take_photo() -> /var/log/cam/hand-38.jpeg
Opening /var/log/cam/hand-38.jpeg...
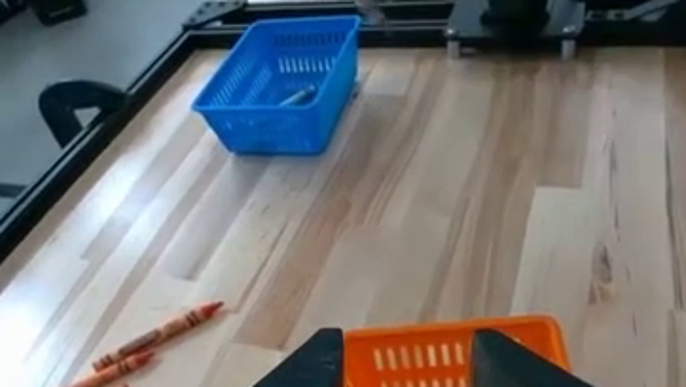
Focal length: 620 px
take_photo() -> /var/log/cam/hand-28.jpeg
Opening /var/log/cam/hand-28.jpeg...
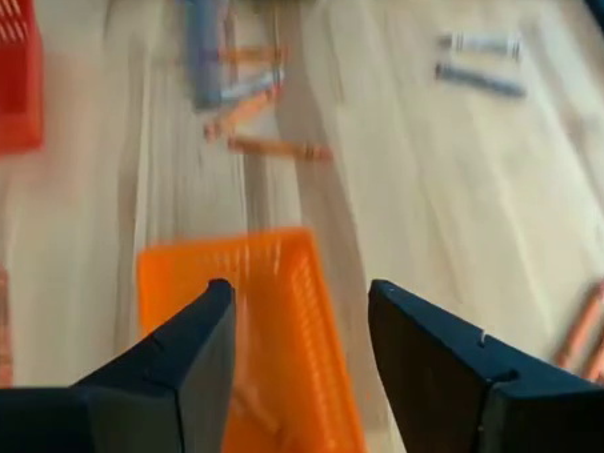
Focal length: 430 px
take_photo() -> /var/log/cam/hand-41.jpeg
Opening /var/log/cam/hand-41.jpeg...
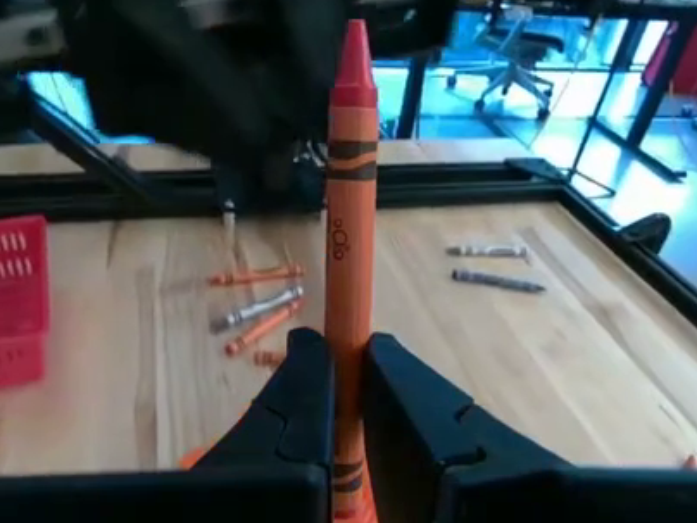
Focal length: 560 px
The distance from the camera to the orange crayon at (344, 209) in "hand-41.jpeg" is 3.7 inches.
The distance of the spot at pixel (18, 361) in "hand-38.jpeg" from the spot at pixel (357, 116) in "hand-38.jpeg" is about 13.2 inches.
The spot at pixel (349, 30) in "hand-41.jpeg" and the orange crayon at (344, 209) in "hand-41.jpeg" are 1.2 inches apart.
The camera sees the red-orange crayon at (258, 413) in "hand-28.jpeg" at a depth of 11.1 inches.
